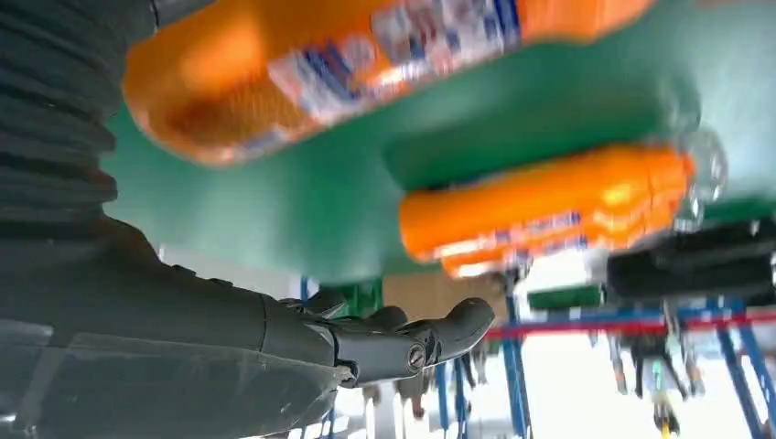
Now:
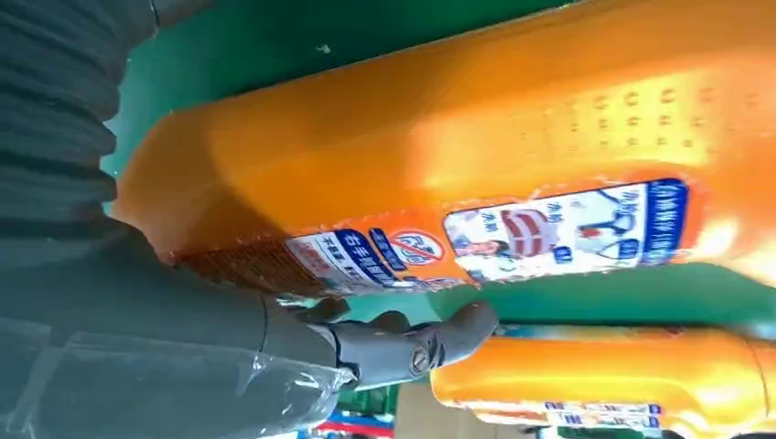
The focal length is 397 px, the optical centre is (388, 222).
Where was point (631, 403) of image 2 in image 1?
[552, 229]
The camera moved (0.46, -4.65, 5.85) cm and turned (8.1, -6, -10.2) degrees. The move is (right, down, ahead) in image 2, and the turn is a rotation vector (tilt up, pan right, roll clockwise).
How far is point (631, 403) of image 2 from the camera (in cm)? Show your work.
Match in image 1: (552, 229)
Lens distortion: small
Without the rotation = (552, 229) rotated by (-8.1, 6, 10.2) degrees = (597, 322)
Disparity in y = 322 − 403 = -81 px
Pixels from centre = 322 − 222 = 100 px
Depth = (focal length × move down − pixels from centre × move ahead) ÷ disparity = (397 × (-4.65) − 100 × 5.85) ÷ (-81) = (-1846.05 − 585) ÷ (-81) = -2431.05 ÷ (-81) = 30.0 cm
